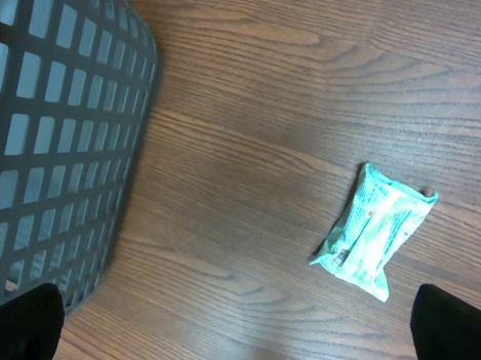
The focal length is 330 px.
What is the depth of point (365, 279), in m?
0.351
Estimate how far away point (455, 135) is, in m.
0.331
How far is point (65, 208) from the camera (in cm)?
28.5
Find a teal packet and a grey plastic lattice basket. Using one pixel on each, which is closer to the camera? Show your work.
Teal packet: pixel (384, 215), depth: about 34.1 cm
Grey plastic lattice basket: pixel (35, 108), depth: about 20.7 cm
Depths: 20.7 < 34.1
Answer: grey plastic lattice basket
